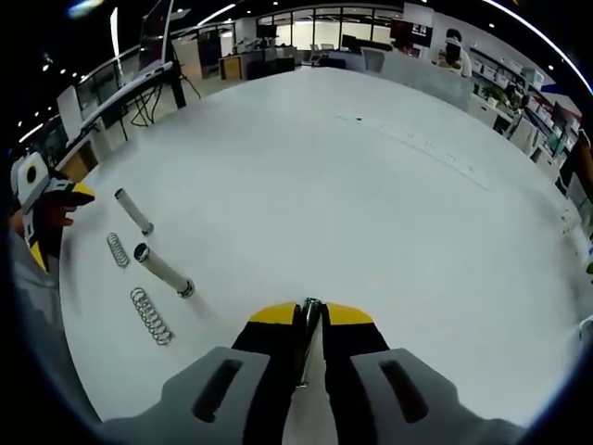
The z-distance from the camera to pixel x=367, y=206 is 17.8 centimetres.
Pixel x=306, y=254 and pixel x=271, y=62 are 539.7 centimetres apart.
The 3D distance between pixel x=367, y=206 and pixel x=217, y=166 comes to 18.3 centimetres.
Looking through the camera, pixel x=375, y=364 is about 4.9 centimetres away.
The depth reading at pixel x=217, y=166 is 22.4 centimetres.
